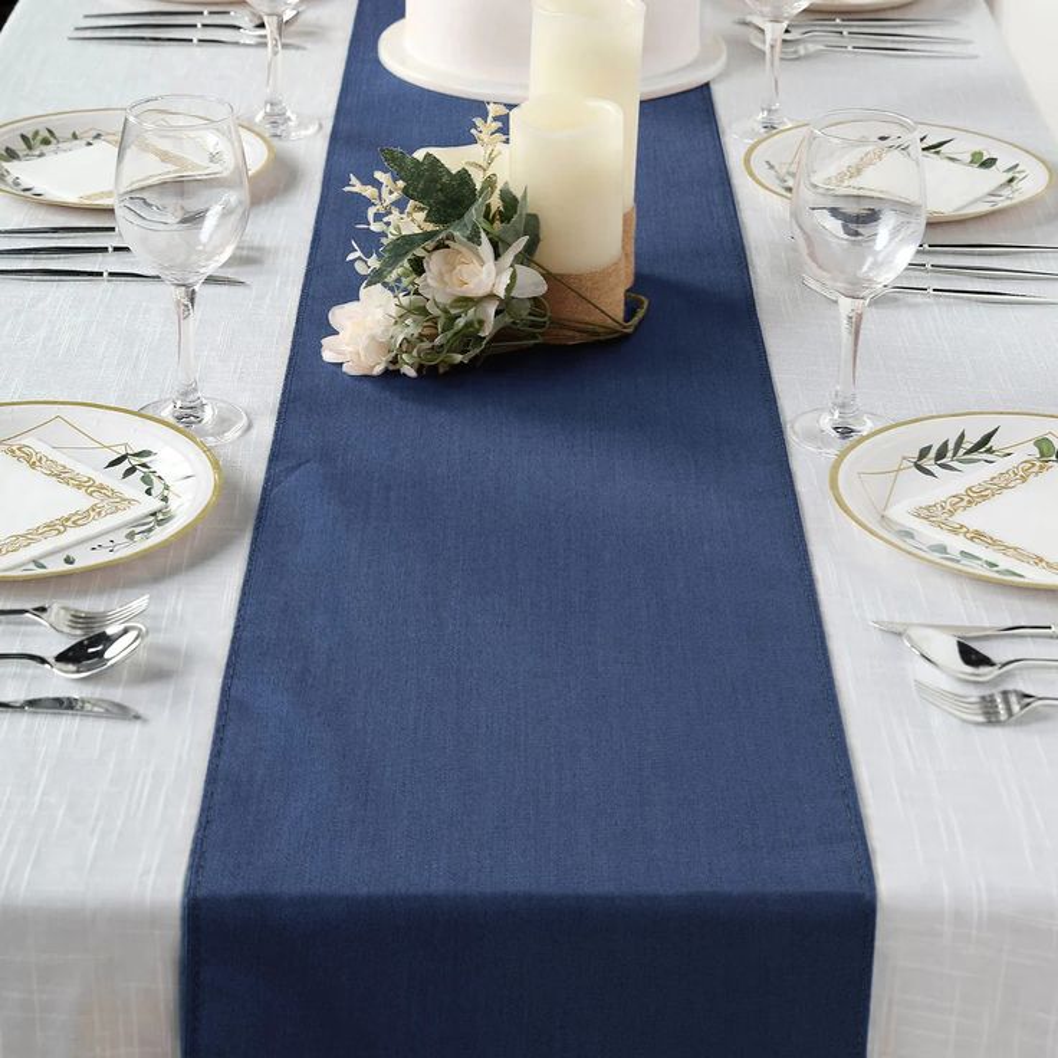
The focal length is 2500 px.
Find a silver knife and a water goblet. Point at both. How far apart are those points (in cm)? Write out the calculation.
Silver knife: pixel (181, 40), depth ≈ 211.6 cm
Water goblet: pixel (183, 226), depth ≈ 152.3 cm
Difference across the image ≈ 24.3 cm
Depth difference = 211.6 - 152.3 = 59.3 cm
Straight-line distance = √(difference across the image² + depth difference²) = √(24.3² + 59.3²) = 64.1 cm
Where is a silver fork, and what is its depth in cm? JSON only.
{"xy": [861, 48], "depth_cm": 211.7}
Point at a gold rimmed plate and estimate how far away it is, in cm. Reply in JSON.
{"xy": [939, 148], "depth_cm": 189.0}
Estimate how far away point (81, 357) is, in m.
1.635
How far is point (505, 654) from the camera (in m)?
1.408
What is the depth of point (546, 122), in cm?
162.6
